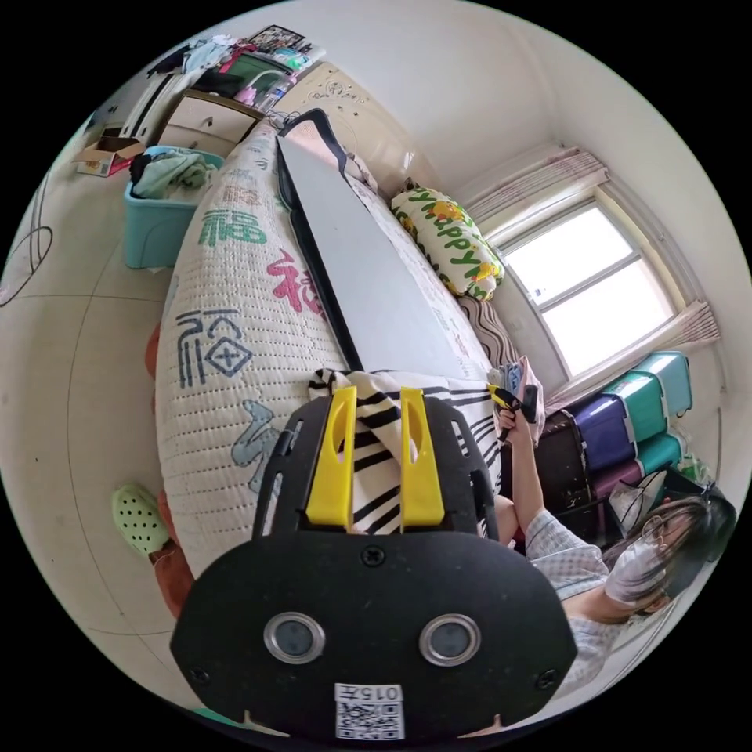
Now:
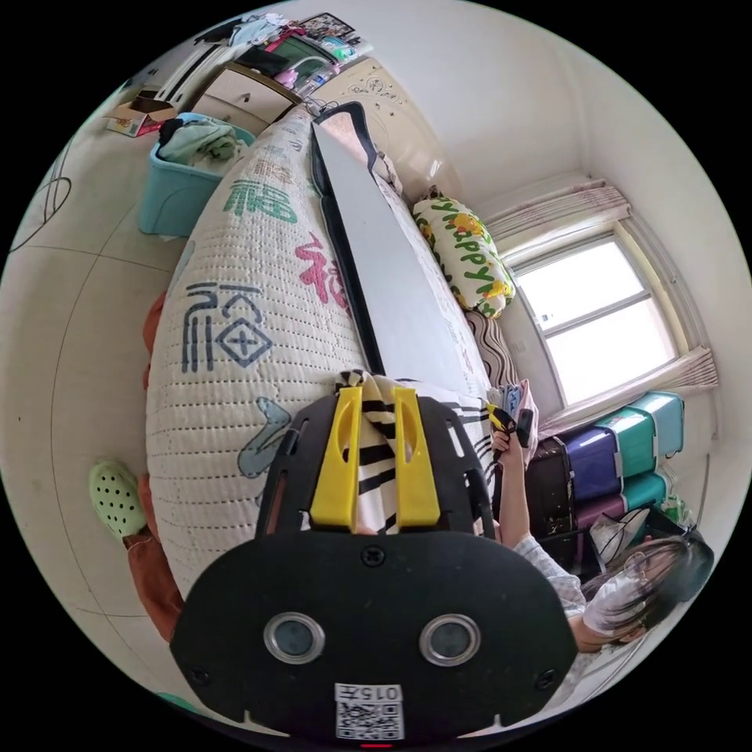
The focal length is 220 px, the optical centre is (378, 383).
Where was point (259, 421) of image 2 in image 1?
[246, 420]
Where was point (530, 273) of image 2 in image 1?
[517, 250]
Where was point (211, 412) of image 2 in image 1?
[207, 417]
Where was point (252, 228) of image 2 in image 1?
[225, 256]
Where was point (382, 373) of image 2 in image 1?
[360, 367]
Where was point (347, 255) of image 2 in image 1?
[318, 264]
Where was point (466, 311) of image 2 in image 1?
[458, 297]
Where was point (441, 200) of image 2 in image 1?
[418, 191]
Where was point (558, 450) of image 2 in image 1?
[567, 422]
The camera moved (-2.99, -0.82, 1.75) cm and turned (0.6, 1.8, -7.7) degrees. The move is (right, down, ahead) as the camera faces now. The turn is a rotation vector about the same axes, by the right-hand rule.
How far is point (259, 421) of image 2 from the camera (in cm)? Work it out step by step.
Same point in image 1: (246, 420)
Lens distortion: too large to triangulate
Depth ≈ 11.7 cm
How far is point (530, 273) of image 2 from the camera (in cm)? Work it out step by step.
Same point in image 1: (517, 250)
Lens distortion: too large to triangulate
Depth ≈ 175.2 cm
